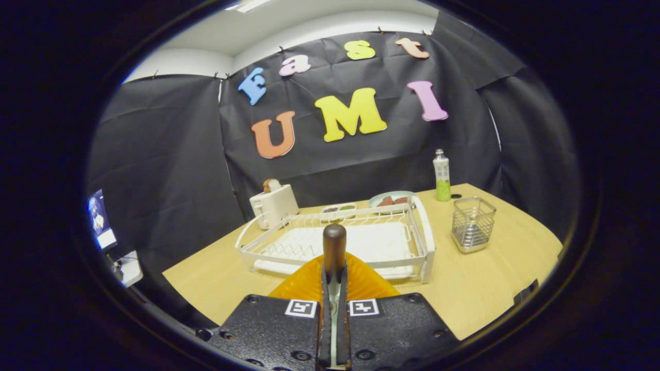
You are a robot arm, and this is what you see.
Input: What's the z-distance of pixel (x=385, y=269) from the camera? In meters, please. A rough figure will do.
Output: I'd estimate 0.26 meters.
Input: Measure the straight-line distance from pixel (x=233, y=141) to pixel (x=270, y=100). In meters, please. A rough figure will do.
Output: Looks like 0.41 meters.
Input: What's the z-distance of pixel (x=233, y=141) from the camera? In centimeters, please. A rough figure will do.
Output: Estimated at 97 centimeters.
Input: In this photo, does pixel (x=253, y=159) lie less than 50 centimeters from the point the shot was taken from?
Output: No.
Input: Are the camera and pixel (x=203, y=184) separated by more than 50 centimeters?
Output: Yes.
